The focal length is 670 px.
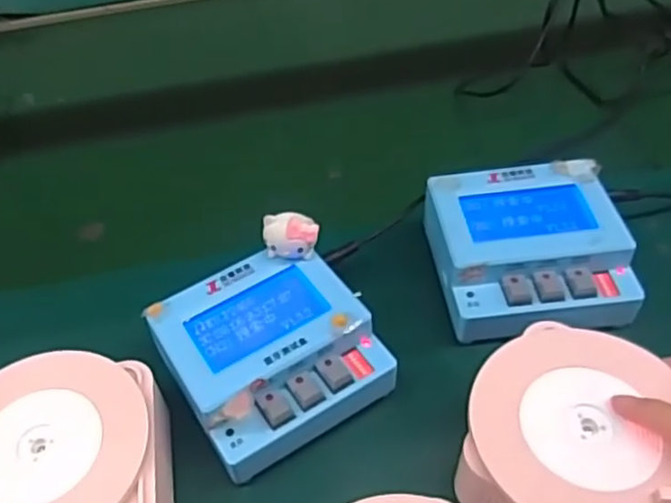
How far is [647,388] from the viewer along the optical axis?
0.318 meters

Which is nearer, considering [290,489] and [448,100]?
[290,489]

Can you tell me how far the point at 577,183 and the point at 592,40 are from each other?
222 millimetres

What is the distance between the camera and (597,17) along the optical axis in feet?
1.877

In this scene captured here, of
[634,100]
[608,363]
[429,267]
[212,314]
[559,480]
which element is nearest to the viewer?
[559,480]

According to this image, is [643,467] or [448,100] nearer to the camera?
[643,467]

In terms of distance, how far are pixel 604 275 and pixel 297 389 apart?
18.5cm

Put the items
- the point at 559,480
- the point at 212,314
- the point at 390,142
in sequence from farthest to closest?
the point at 390,142 > the point at 212,314 > the point at 559,480

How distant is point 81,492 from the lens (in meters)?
0.293

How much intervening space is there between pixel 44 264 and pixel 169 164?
149mm

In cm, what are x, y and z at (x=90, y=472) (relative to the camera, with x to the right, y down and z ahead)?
(-11.2, 10.0, 30.1)

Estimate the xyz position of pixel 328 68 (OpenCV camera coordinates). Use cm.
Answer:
(-0.9, -17.2, 62.9)

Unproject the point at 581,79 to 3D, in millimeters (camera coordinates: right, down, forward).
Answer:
(206, -146, 583)

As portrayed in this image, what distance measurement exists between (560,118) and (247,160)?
28.7 cm

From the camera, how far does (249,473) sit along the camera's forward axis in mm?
343

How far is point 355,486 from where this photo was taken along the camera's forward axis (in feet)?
1.126

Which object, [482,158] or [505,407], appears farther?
[482,158]

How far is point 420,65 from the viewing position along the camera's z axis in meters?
0.608

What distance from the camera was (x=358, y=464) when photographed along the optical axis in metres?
0.352

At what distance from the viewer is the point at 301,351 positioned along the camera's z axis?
34.2 centimetres

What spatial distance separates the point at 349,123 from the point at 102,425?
15.79 inches

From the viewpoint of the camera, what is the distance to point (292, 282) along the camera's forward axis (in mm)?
375

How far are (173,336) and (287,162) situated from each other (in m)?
0.333
